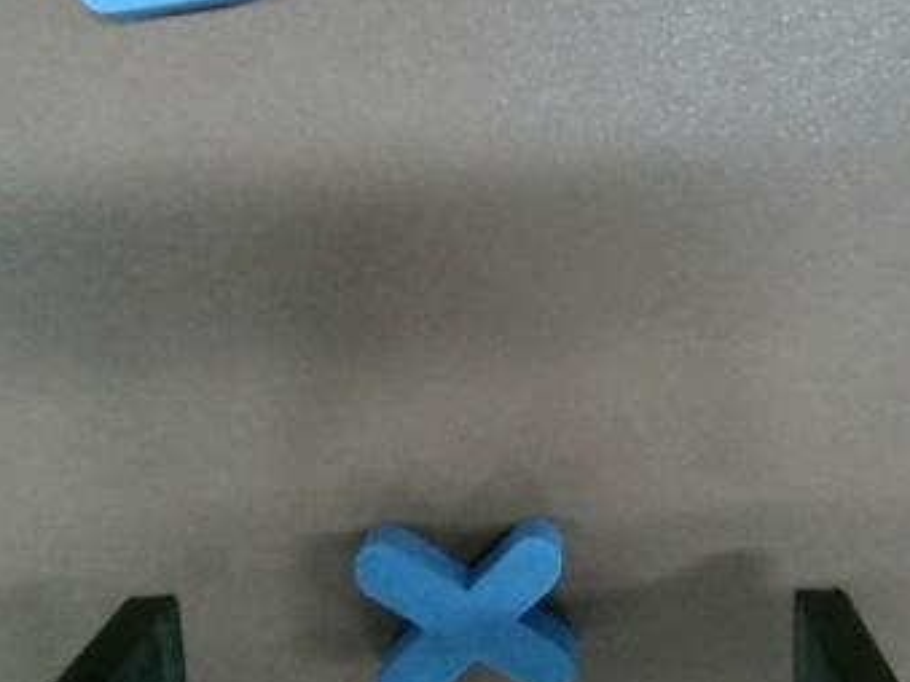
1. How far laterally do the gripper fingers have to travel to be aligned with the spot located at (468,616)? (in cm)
0.3cm left
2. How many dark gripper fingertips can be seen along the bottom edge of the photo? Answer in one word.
Two
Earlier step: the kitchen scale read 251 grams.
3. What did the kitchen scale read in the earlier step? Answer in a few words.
251 grams
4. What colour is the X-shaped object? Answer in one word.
Blue
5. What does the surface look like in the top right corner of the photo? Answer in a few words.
Shiny with small bright speckles
